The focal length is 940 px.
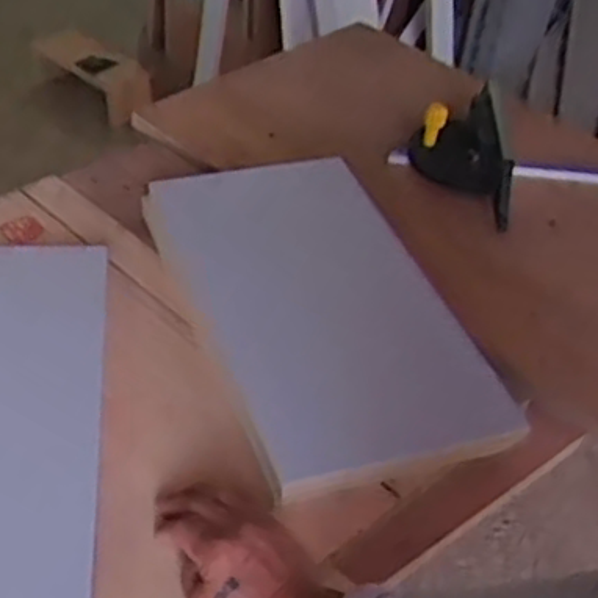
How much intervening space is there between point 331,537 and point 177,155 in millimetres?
548

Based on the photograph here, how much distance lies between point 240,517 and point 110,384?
222mm

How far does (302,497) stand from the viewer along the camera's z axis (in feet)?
2.38

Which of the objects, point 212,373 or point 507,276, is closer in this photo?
point 212,373

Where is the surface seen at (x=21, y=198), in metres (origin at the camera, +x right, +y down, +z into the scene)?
(-0.301, -0.109, 1.016)

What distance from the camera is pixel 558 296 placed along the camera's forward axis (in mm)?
933

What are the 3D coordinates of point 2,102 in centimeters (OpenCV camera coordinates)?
(-78.8, -52.0, 250.9)

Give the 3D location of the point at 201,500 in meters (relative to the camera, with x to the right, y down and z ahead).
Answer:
(-0.072, 0.149, 0.684)

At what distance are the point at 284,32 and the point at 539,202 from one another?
1.29 metres

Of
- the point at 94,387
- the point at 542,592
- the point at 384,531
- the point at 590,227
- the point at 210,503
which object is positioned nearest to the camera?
the point at 542,592

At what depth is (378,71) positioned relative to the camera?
1285 millimetres

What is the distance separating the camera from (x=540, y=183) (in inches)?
41.55

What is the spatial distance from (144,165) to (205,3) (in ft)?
4.43

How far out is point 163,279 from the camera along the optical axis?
3.075ft

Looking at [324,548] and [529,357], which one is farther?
[529,357]

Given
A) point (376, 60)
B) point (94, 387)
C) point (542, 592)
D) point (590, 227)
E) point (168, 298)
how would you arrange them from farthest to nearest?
point (376, 60), point (590, 227), point (168, 298), point (94, 387), point (542, 592)

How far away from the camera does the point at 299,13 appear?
81.27 inches

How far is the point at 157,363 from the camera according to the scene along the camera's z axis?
0.84 m

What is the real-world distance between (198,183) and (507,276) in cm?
33.6

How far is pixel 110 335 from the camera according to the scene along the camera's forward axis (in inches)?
33.71

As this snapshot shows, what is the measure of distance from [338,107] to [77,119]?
1.24m

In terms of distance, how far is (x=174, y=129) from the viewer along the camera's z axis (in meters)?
1.18

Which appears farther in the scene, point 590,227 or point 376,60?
point 376,60
